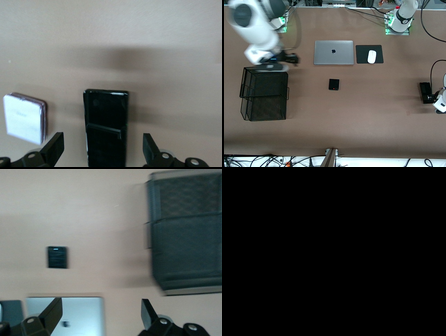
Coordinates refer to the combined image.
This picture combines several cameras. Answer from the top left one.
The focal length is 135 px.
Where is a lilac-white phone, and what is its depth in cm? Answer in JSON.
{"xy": [24, 122], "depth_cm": 24.0}
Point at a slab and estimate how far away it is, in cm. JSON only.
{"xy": [106, 122], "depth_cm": 21.4}
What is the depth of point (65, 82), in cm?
21.7
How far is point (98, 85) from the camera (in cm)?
20.8
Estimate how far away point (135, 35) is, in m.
0.177
